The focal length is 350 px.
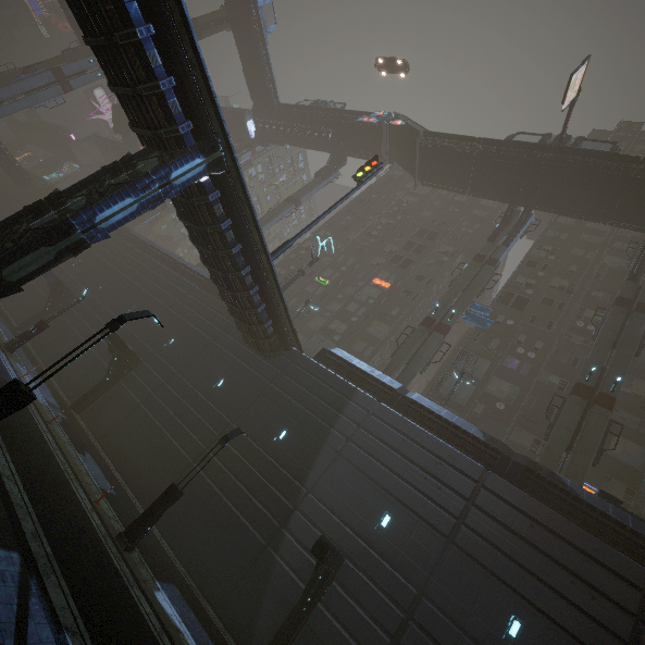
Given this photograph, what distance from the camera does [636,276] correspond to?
27232mm

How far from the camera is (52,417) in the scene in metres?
17.5

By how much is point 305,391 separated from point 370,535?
800cm

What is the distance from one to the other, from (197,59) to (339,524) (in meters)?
18.9

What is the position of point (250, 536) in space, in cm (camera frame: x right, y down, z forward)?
(-331, 984, 1597)

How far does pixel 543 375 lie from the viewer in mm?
30981

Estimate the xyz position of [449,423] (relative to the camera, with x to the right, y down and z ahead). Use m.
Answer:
(6.71, 5.35, 18.64)

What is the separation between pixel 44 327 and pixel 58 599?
18611 mm

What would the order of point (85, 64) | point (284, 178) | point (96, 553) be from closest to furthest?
point (96, 553) < point (85, 64) < point (284, 178)

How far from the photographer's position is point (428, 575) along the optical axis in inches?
563

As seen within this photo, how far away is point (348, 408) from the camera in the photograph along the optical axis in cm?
1938

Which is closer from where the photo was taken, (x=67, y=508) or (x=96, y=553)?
(x=96, y=553)

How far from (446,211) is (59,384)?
45.7 metres

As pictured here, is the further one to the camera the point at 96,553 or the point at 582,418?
the point at 582,418

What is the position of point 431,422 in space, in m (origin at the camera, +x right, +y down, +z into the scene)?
(5.77, 5.32, 18.71)

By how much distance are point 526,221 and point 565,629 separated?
102ft

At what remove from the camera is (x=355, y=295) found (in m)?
38.5

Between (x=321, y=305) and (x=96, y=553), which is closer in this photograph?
(x=96, y=553)

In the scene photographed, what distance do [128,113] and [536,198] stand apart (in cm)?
3370

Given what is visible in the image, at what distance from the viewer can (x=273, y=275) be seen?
712 inches

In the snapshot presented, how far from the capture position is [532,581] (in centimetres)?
1356

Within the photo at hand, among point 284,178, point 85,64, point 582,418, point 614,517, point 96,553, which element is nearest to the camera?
point 96,553

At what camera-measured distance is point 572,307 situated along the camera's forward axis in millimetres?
34987
